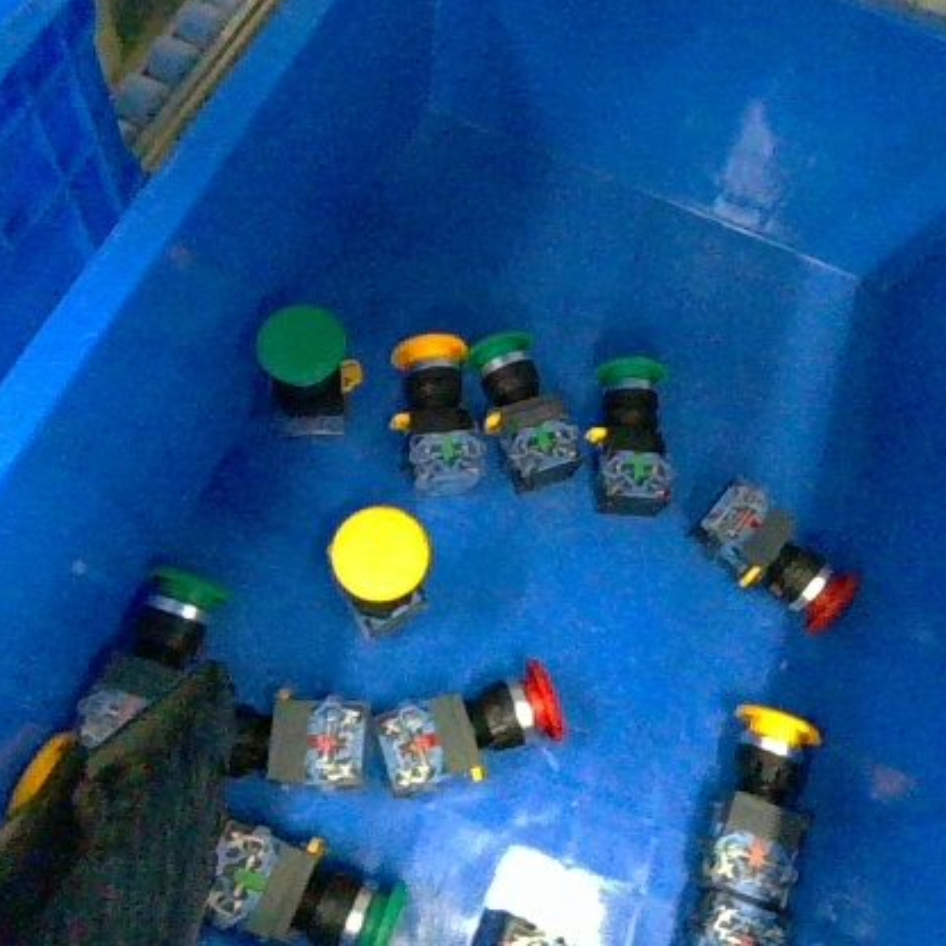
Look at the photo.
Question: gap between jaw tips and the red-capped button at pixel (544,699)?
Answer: ~27.3 centimeters

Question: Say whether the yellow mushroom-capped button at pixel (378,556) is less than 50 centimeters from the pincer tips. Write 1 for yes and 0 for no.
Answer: 1

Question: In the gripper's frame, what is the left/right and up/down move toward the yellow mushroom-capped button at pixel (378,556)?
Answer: left by 6.3 centimeters, then down by 14.6 centimeters

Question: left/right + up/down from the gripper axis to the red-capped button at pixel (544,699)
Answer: left by 0.1 centimeters, then down by 20.8 centimeters

